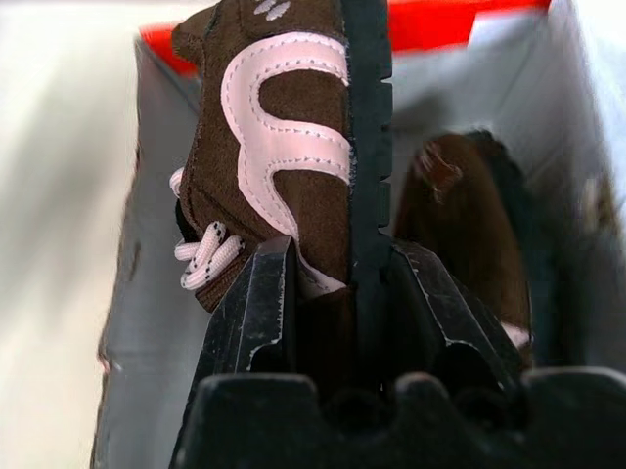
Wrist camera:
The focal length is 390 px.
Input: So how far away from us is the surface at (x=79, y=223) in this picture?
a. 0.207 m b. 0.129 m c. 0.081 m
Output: a. 0.207 m
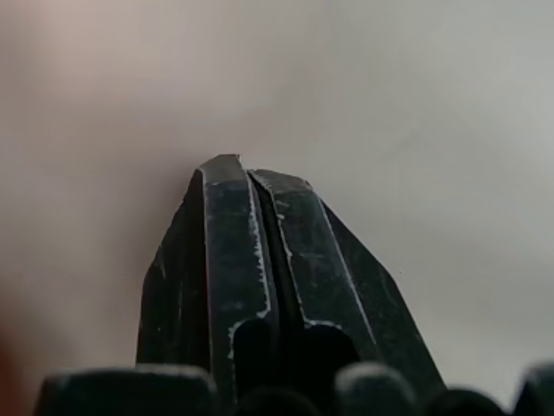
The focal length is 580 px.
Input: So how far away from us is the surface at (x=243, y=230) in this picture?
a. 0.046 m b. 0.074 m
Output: b. 0.074 m
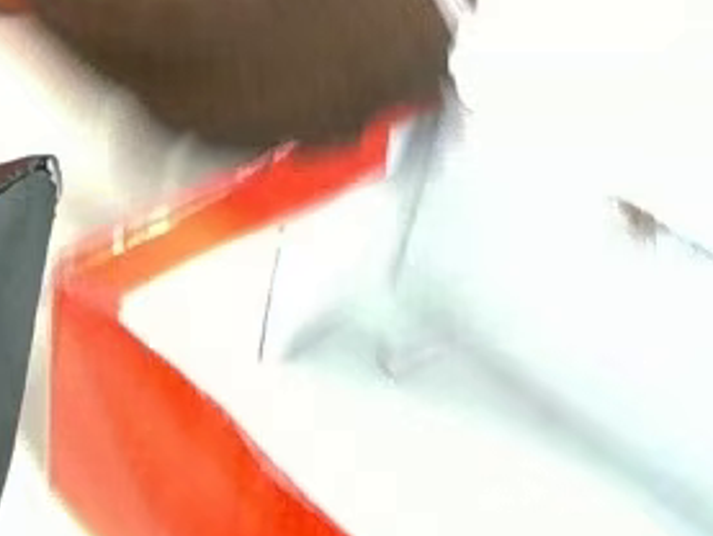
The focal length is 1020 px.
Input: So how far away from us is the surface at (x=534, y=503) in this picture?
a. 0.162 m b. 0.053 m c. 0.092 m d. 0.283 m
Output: d. 0.283 m
